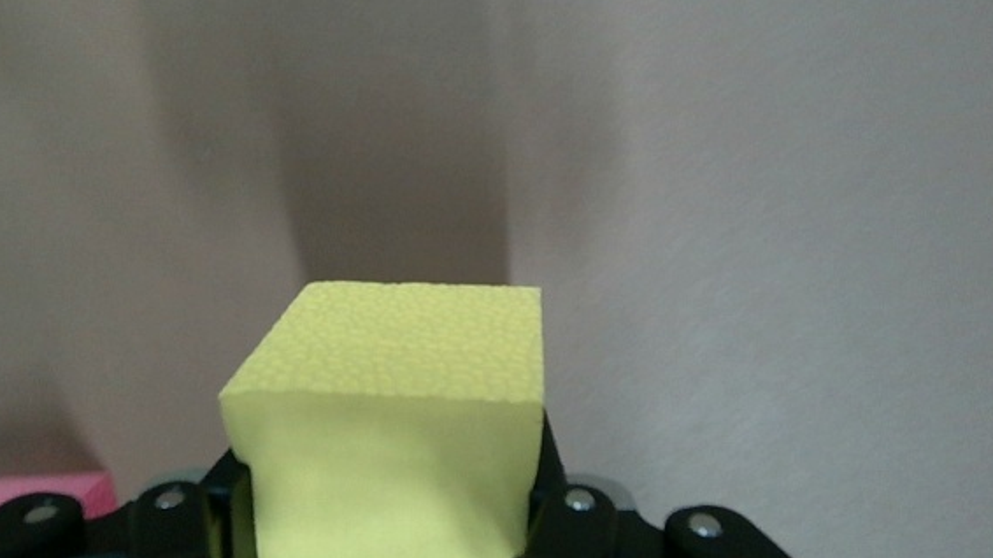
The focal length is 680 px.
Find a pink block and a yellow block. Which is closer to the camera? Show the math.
Pink block: pixel (92, 486), depth ~ 25.2 cm
Yellow block: pixel (383, 411), depth ~ 11.7 cm
Compare the depths: 11.7 < 25.2
Answer: yellow block
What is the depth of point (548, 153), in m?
0.208
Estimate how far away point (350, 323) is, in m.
0.144
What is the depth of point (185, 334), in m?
0.243
